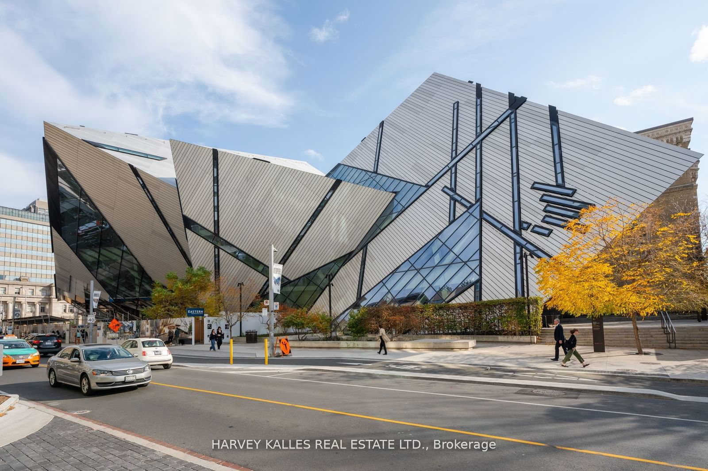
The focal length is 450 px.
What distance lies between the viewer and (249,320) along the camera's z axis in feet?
138

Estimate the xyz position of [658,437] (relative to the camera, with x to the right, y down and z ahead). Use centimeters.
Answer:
(476, 316, 704)

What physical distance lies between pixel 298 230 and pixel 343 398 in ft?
103

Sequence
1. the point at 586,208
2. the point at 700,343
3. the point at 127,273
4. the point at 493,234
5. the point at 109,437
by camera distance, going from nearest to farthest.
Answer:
1. the point at 109,437
2. the point at 700,343
3. the point at 586,208
4. the point at 493,234
5. the point at 127,273

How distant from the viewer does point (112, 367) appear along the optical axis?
12.5 meters

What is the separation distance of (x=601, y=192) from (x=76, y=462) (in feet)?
98.5

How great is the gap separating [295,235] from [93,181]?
72.1ft

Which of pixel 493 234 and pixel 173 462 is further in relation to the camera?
pixel 493 234

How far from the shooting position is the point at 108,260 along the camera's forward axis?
183 ft

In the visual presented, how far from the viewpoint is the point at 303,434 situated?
750 centimetres

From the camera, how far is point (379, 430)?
7.64 m

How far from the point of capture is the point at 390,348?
1001 inches

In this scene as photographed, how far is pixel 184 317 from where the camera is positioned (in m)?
42.2

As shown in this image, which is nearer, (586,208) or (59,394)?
(59,394)

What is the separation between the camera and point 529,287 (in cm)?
2691

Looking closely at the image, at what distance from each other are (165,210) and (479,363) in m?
37.1

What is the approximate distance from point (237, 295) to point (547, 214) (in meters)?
26.4

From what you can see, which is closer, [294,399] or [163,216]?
[294,399]

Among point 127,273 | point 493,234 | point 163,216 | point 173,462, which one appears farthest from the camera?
point 127,273

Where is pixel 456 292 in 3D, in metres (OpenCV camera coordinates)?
(6.88, 3.79, 30.16)

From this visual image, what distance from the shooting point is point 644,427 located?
770cm

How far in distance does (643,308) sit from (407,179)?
27044 millimetres

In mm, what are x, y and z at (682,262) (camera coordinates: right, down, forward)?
(12996, 1052, 17859)
